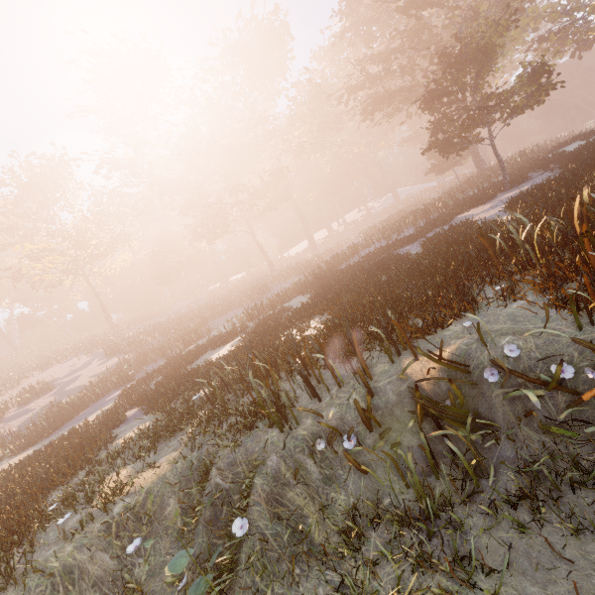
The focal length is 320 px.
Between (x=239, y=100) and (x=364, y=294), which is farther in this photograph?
(x=239, y=100)

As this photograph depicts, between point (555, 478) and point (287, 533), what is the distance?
3520mm

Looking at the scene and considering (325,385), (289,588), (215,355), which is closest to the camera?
(289,588)

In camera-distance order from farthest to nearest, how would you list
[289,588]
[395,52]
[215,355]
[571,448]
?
[395,52] > [215,355] > [289,588] > [571,448]

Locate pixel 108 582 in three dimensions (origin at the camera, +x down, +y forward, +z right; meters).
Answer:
(5.11, 5.78, -3.38)

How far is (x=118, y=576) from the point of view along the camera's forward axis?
5.88 meters

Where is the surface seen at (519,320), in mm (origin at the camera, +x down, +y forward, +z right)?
(385, 5269, 3691)

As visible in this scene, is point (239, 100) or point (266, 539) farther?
point (239, 100)

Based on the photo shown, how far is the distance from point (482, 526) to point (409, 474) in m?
0.91

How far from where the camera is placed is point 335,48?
1903 inches

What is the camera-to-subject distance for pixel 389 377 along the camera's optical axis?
5763 millimetres

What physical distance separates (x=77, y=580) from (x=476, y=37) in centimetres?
2428

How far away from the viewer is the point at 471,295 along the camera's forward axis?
663 cm

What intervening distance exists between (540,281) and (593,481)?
331 centimetres

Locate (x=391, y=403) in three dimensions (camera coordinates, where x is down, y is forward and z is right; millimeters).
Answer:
(1827, 5520, 1628)

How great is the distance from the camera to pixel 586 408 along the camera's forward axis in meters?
3.67

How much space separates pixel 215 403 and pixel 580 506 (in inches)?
296

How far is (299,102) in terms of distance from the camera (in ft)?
146

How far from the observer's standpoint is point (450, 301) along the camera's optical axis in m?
7.16

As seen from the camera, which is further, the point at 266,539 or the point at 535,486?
the point at 266,539

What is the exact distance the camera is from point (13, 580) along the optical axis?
5468 millimetres

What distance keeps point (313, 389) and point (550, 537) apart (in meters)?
3.71

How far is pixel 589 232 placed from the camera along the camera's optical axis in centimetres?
489
